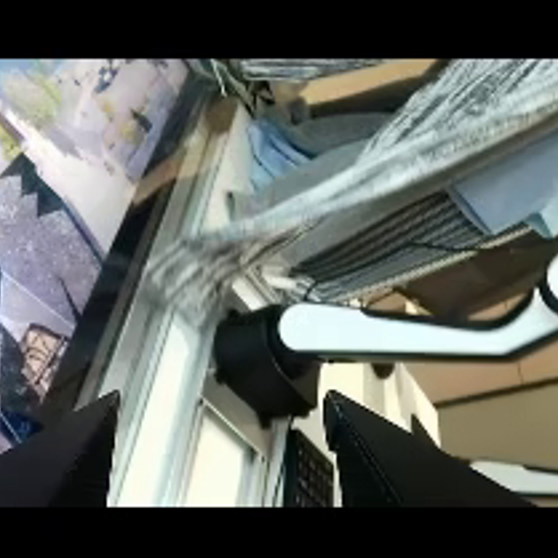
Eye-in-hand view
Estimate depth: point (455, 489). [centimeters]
10.9 centimetres

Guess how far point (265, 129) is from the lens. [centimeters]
96.4 centimetres

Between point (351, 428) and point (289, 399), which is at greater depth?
Point (289, 399)

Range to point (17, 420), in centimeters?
46.8 centimetres

